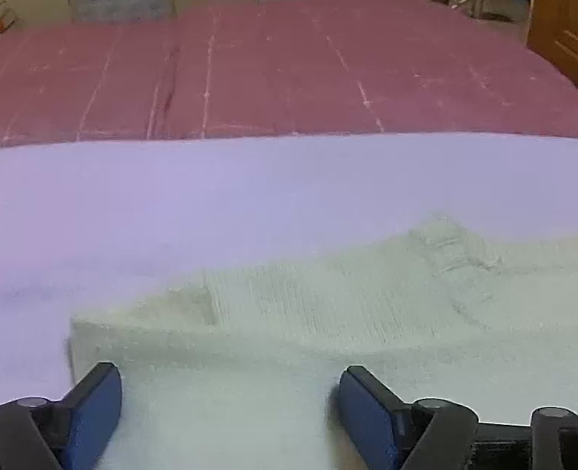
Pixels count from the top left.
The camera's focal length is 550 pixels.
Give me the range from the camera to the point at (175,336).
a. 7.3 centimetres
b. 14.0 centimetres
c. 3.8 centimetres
b.
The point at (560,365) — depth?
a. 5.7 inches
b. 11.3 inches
a.
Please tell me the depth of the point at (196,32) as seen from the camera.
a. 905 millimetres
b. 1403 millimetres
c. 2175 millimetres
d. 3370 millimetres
b.
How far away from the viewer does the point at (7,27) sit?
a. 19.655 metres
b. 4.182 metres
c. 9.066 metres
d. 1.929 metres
d.
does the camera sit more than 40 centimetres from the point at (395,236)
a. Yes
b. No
b.
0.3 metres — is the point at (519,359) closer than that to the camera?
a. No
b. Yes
b.
